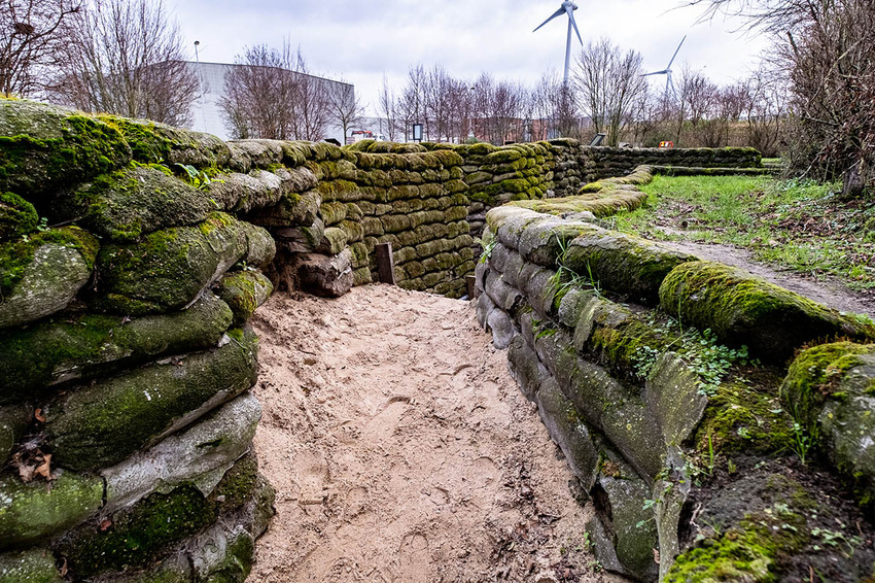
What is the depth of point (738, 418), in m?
1.23
